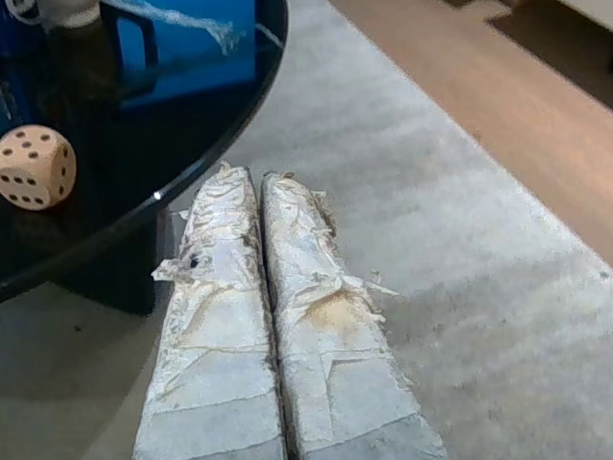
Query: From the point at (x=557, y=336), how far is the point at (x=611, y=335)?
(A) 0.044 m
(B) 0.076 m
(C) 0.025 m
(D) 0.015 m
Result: B
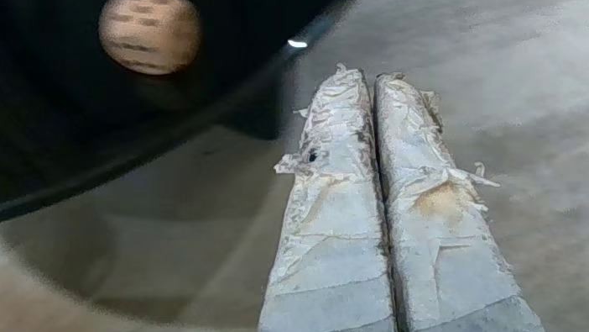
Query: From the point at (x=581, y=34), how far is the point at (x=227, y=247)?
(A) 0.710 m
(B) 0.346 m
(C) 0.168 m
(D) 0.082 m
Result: A
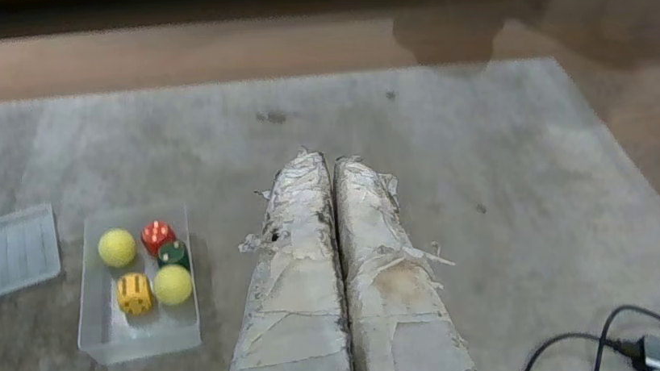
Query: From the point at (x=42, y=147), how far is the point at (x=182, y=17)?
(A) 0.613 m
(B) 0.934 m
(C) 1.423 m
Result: A
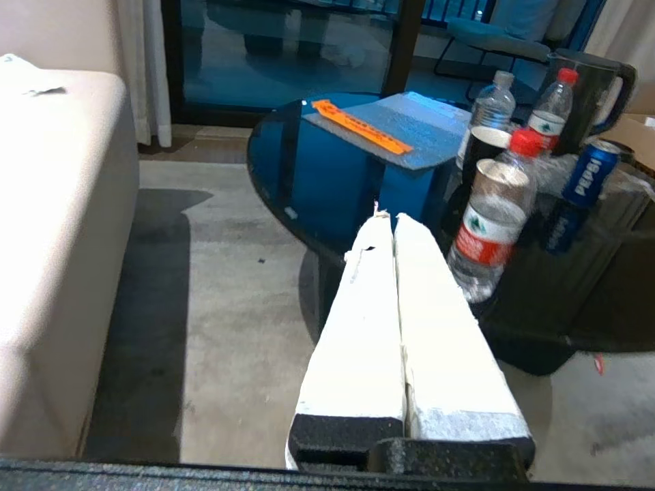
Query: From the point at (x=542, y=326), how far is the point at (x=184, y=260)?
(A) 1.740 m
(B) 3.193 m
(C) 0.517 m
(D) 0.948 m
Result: D
